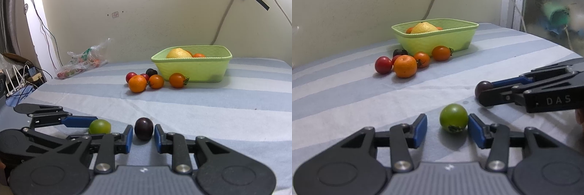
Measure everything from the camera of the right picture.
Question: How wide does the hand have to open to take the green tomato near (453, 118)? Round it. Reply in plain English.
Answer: My estimate is 0.03m.

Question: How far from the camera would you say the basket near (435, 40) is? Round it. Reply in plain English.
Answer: The depth is 0.30m.

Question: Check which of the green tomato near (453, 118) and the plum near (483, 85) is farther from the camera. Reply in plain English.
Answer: the plum

